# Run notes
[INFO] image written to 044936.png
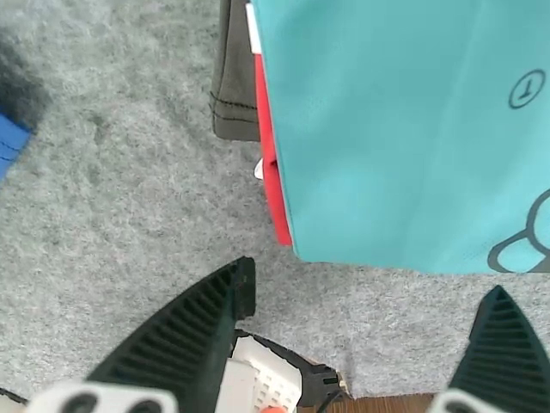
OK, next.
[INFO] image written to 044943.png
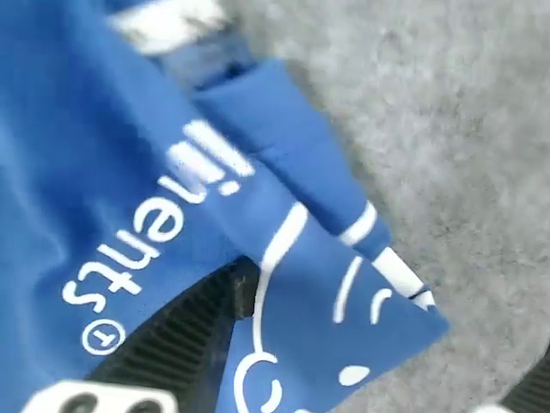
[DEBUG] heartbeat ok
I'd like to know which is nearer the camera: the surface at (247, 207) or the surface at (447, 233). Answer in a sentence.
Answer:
Of the surface at (447, 233) and the surface at (247, 207), the one nearer the lens is the surface at (247, 207).
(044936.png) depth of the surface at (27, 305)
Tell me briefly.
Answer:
The camera depth at the surface at (27, 305) is 10.0 in.
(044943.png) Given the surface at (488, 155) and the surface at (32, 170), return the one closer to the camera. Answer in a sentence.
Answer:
From the camera's viewpoint, the closer of the surface at (488, 155) and the surface at (32, 170) is the surface at (32, 170).
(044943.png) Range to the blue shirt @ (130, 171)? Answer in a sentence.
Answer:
From the lens, the blue shirt @ (130, 171) is about 4.4 in away.
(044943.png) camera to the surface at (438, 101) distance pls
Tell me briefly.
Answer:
The surface at (438, 101) sits 5.0 in from the camera.
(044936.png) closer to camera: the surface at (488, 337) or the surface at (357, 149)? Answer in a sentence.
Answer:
The surface at (488, 337) and the surface at (357, 149) differ in depth, and the closer of them is the surface at (488, 337).
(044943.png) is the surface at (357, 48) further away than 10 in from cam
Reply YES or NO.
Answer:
NO.
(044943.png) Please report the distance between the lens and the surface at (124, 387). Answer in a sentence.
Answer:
The surface at (124, 387) has a depth from the camera of 3.0 in.
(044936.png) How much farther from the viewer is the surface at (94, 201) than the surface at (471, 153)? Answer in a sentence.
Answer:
The surface at (94, 201) sits deeper in the scene than the surface at (471, 153), by 3.5 in.
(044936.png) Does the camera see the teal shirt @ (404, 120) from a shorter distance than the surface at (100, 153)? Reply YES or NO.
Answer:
YES.
